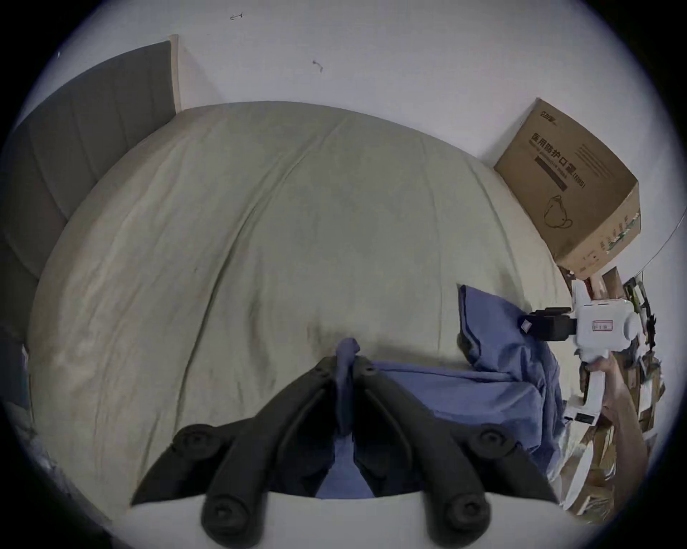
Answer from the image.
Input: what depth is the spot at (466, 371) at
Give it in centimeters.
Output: about 18.6 centimeters
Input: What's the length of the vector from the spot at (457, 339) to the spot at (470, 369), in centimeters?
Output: about 4.3 centimeters
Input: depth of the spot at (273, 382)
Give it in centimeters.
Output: about 15.8 centimeters
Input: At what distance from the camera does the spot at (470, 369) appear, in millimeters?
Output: about 203 millimeters
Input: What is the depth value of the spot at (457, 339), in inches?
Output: about 8.7 inches
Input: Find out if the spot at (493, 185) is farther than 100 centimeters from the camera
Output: no
